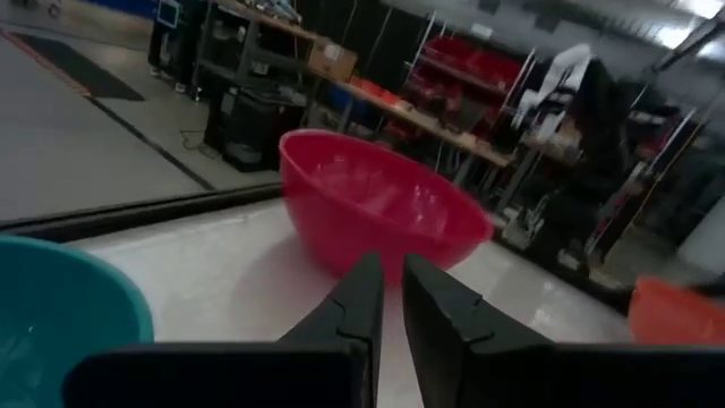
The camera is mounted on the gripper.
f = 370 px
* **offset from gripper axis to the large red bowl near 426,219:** 0.07 m right / 0.12 m down.
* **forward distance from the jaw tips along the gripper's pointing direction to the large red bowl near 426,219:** 0.34 m.
